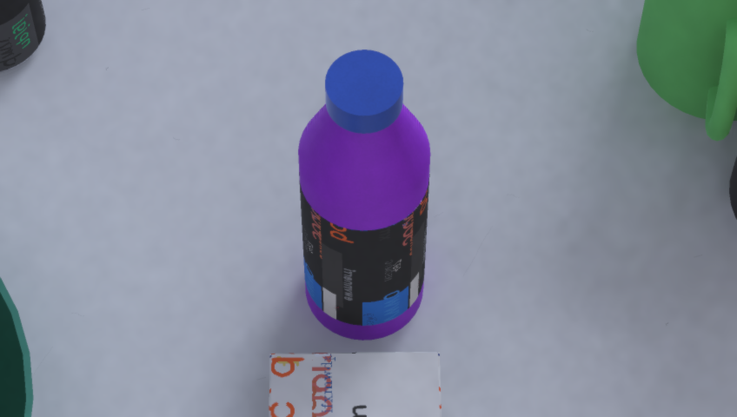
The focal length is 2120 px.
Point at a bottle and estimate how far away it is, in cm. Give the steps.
Pixel: (364, 201)
Endpoints: (300, 195), (428, 195)
Size in pixels = 428 − 300 = 128 px
Physical size ≈ 5.2 cm
Distance from the camera = focal length × physical size ÷ size in pixels = 2120 × 5.2 ÷ 128 = 86.1 cm
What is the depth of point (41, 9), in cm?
100.9
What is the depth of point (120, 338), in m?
0.947
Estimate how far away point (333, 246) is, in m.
0.876
